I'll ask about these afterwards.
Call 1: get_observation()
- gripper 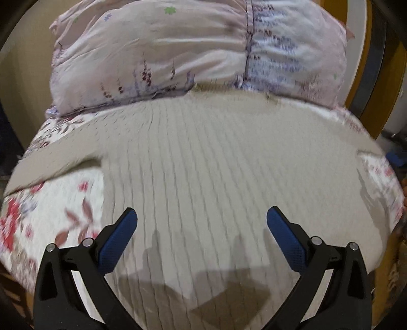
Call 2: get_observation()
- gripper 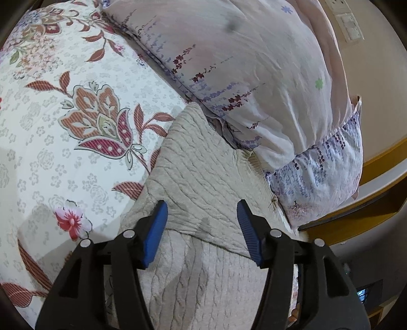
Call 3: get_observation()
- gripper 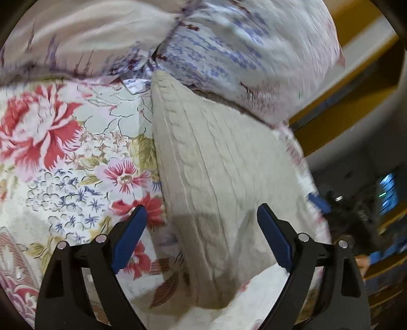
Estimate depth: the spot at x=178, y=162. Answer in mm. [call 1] 200
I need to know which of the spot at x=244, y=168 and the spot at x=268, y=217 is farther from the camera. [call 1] spot at x=244, y=168
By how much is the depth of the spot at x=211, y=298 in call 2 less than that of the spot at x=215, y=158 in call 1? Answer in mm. 90
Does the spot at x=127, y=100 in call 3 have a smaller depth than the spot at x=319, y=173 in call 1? yes
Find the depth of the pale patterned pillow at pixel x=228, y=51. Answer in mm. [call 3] 199
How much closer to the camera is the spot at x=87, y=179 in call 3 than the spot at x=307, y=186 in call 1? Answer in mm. 82
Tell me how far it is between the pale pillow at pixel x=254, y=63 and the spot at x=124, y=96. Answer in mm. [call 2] 172
